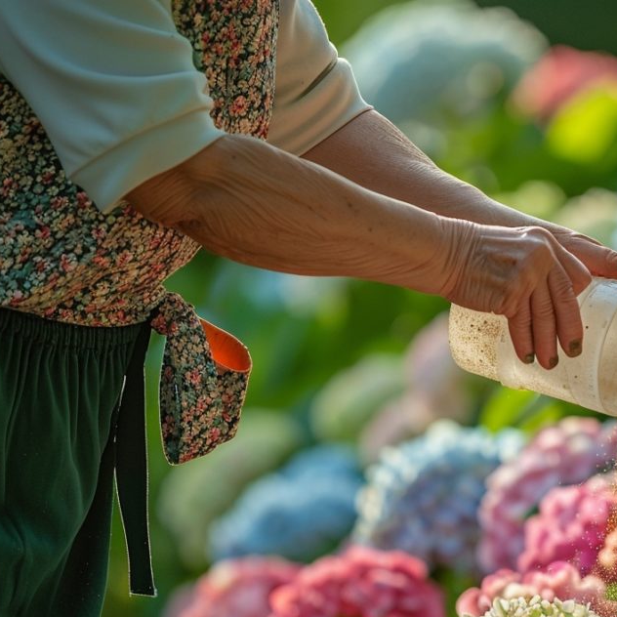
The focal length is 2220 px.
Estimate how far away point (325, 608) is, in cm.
210.9
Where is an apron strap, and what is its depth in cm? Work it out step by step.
Position in the image: (135, 469)
Endpoints: (137, 593), (143, 326)
Apparent size = √((143 − 137)² + (593 − 326)²) = 267 px
True size ≈ 19.4 cm
Depth = focal length × true size / apparent size = 2220 × 19.4 / 267 = 161.3 cm
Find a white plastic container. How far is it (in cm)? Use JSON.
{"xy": [599, 358], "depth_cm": 153.6}
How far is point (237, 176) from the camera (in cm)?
136.1
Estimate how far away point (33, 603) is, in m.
1.552
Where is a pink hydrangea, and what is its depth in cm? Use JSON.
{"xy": [351, 609], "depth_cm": 211.4}
